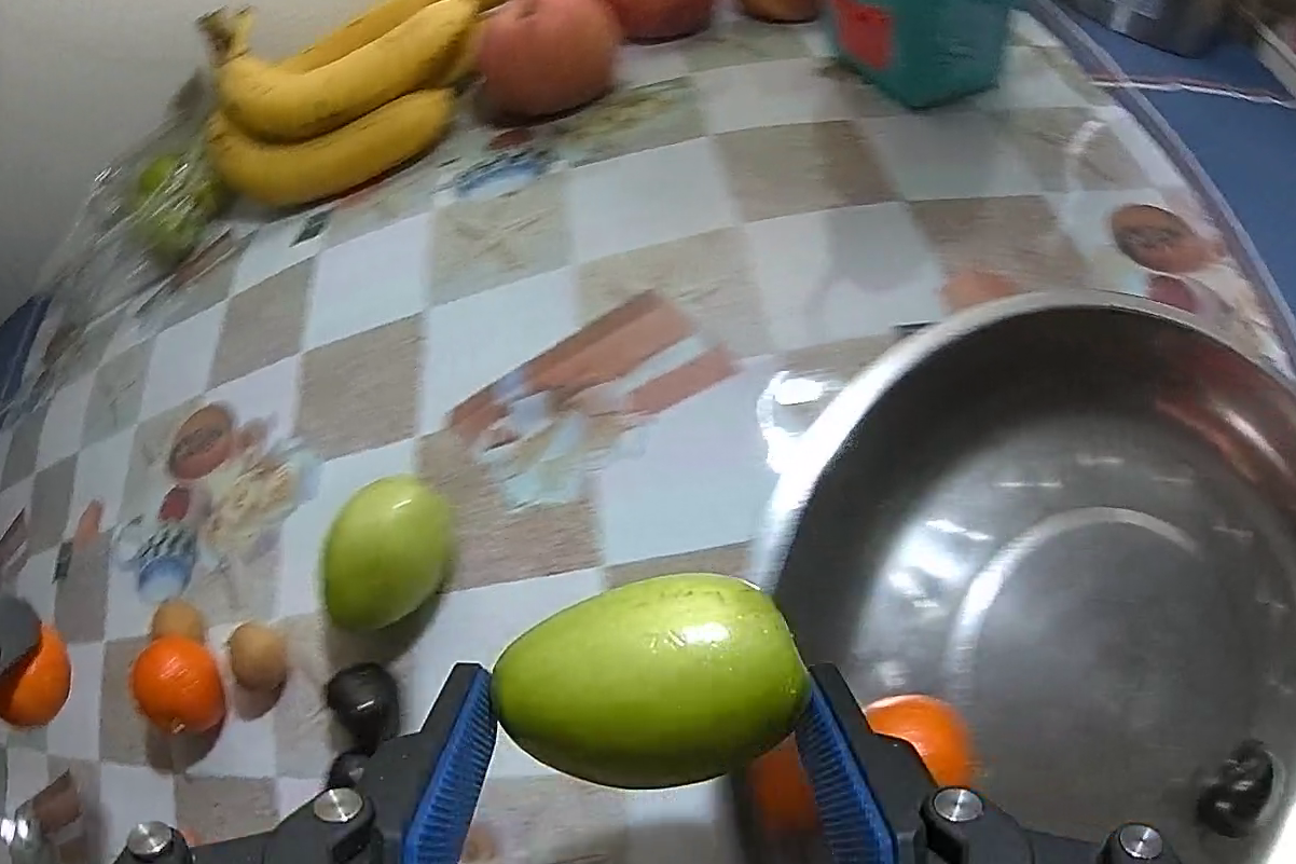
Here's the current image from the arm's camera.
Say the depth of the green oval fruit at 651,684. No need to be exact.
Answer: Its depth is about 10 centimetres.
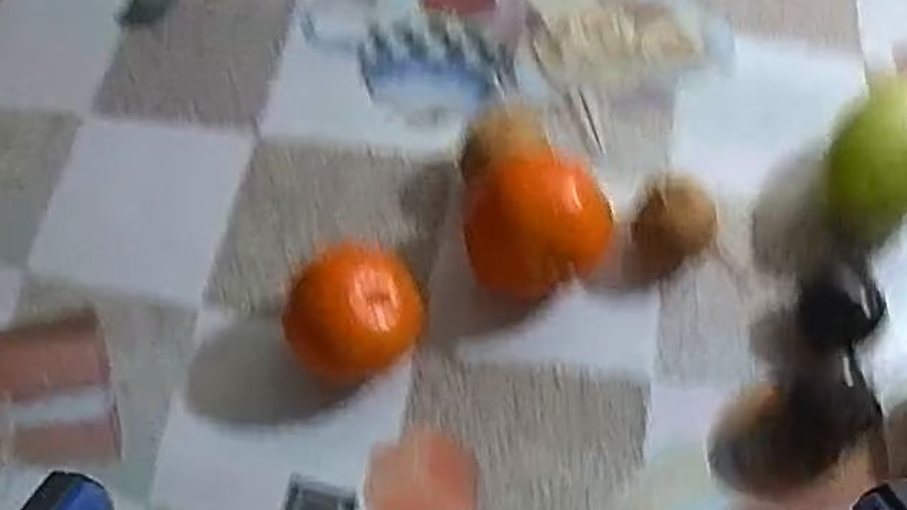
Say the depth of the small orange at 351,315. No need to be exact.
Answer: Its depth is about 22 centimetres.
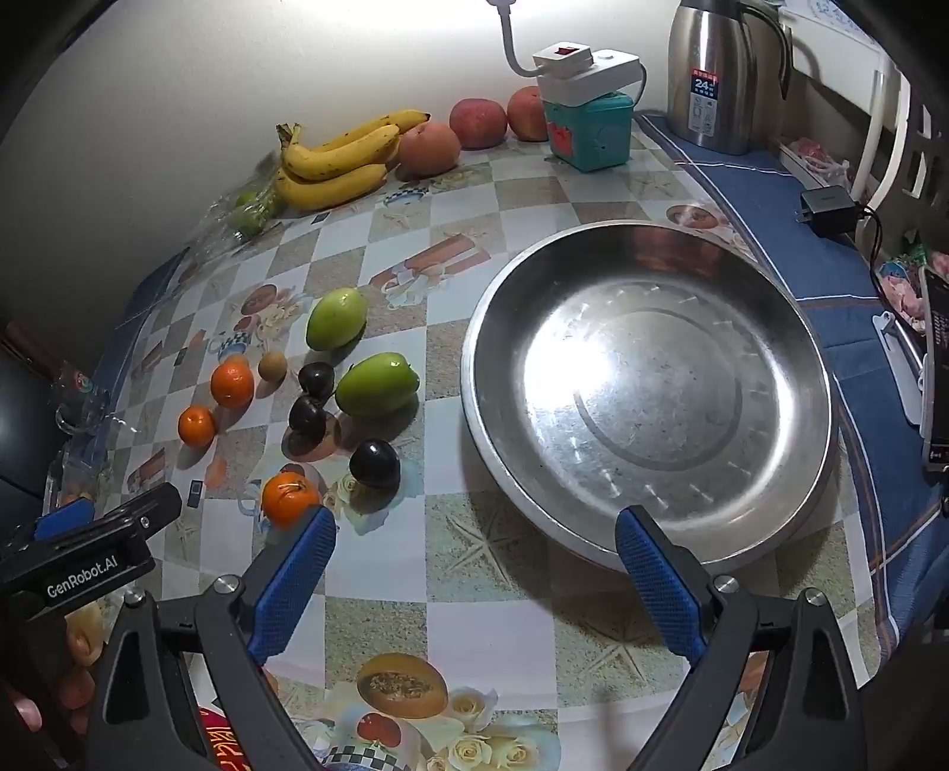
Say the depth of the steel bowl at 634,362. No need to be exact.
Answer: Its depth is about 21 centimetres.
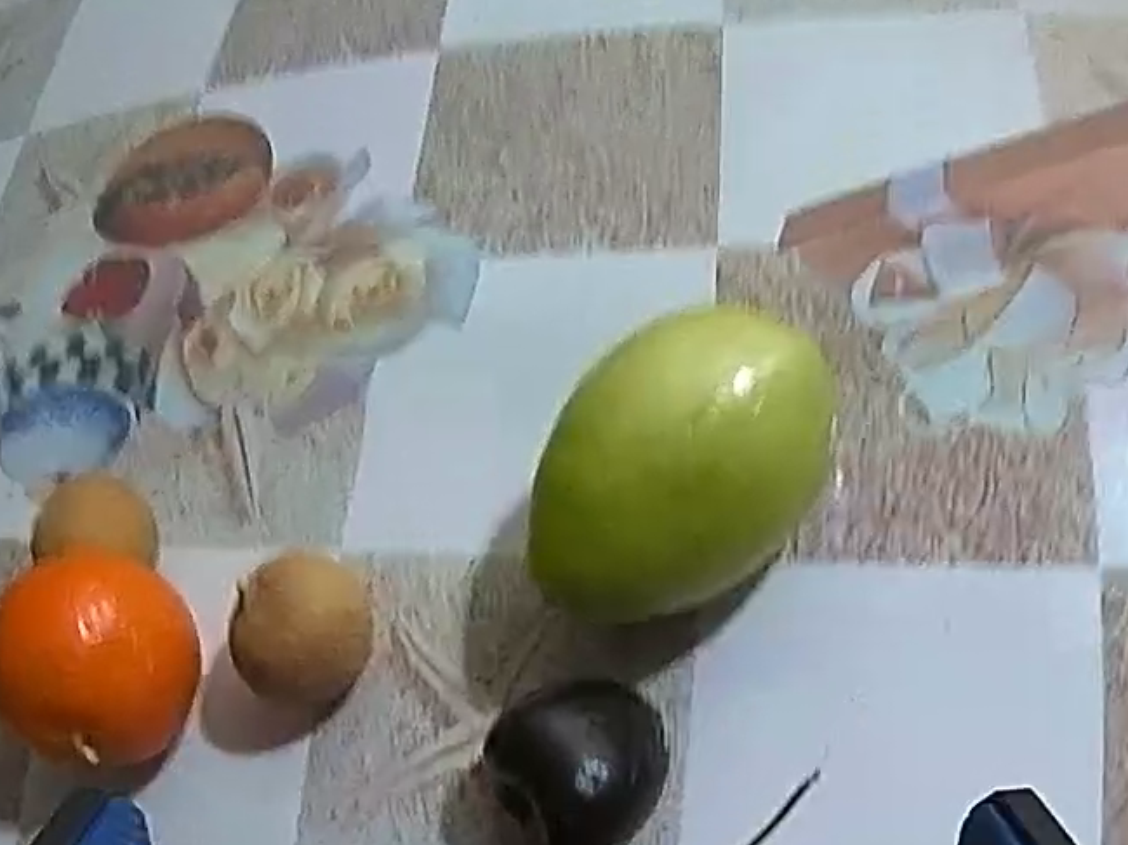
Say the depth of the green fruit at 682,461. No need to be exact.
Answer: Its depth is about 15 centimetres.
